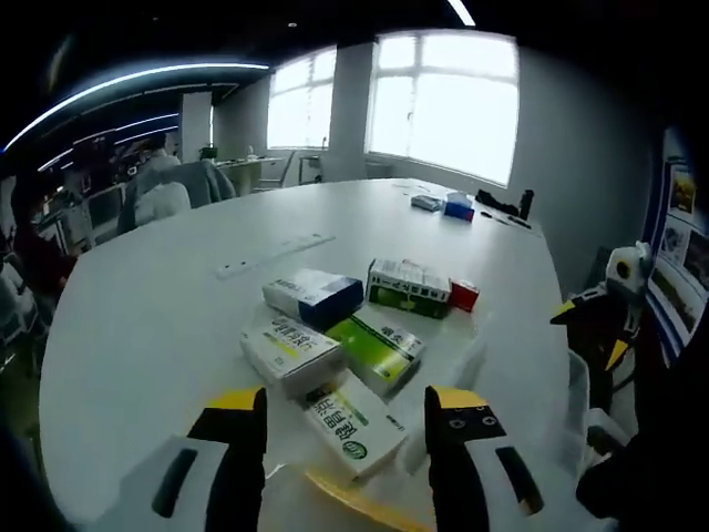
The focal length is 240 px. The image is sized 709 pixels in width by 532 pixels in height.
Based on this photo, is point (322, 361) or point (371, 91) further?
point (371, 91)

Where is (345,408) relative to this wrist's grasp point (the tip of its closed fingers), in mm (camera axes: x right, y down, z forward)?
(-3, 61, 58)

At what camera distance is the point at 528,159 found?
1.418 metres

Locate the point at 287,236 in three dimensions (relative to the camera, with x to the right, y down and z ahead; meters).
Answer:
(-0.154, -0.106, 0.548)

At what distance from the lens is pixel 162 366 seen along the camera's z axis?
0.679 feet

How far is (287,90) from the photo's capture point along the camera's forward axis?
9.693 feet

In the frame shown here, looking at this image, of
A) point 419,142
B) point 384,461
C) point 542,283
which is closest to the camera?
point 384,461

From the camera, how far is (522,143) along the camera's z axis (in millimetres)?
1399

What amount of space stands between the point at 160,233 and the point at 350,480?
2.638ft

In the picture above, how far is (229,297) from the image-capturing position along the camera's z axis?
1.103 ft

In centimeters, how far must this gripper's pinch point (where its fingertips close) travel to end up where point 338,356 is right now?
6.9

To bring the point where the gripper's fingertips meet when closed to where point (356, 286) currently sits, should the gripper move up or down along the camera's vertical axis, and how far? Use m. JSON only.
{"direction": "up", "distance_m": 0.043}

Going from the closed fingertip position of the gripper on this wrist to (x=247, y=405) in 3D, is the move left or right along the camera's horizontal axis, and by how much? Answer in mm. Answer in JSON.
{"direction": "left", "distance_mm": 42}

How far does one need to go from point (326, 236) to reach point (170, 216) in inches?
29.10

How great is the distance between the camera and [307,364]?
0.174 meters

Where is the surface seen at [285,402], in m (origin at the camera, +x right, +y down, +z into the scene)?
(-0.066, 0.123, 0.207)

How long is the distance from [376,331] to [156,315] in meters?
0.341

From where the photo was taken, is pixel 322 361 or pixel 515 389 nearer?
pixel 322 361

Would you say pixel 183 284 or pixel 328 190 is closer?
pixel 183 284

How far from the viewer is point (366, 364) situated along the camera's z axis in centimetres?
22.6

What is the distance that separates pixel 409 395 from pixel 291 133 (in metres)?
4.134

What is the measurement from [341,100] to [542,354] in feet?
10.955

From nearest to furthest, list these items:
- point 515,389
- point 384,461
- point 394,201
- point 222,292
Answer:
point 384,461
point 515,389
point 222,292
point 394,201

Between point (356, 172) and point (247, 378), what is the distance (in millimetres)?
1781

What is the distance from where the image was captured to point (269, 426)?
18.2cm

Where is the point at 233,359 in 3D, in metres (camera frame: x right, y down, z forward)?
(-0.140, 0.094, 0.242)

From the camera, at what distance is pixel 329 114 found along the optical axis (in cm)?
267.7
